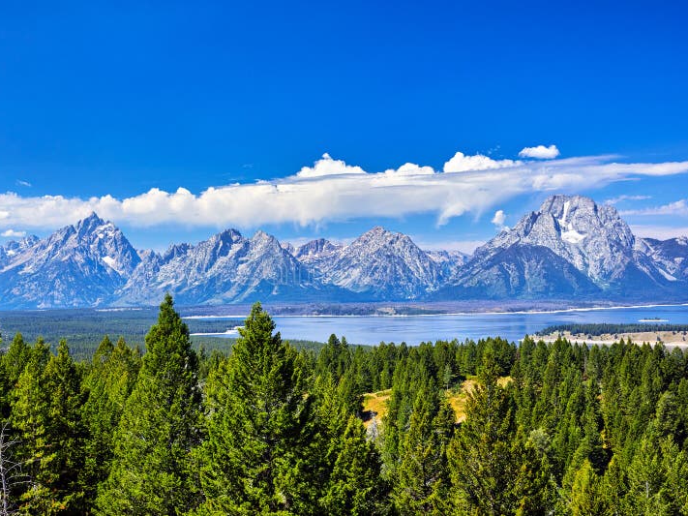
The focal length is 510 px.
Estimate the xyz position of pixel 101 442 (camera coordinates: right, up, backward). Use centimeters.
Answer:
(-2007, -1530, -4179)

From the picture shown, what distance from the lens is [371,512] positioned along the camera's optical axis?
3545 cm

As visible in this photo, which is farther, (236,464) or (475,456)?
(475,456)

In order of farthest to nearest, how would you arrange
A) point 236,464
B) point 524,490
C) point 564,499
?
point 564,499, point 524,490, point 236,464

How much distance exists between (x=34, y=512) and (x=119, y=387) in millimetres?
21488

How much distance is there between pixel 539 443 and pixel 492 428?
5103cm

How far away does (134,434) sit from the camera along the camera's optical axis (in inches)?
1172

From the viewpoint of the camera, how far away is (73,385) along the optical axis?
42.5 meters

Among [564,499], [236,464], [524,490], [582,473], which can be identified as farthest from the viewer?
[564,499]

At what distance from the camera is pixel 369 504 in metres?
35.9

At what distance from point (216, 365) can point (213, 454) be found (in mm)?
50922

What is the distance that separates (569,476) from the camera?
62.2m

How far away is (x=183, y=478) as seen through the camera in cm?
2817

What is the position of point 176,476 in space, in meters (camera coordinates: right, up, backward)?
(-9.08, -11.88, -27.53)

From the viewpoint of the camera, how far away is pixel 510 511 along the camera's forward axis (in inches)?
1112

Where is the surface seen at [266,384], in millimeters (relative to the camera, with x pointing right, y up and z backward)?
(-3501, -5735, -23005)

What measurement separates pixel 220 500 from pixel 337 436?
15.1 meters

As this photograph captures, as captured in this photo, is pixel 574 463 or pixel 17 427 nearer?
pixel 17 427

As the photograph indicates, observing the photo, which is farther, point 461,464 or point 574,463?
point 574,463

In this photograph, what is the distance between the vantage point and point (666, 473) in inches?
2279

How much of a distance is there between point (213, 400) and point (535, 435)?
58.4 metres

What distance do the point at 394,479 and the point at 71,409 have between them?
3083cm

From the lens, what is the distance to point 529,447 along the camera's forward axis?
98.4 ft
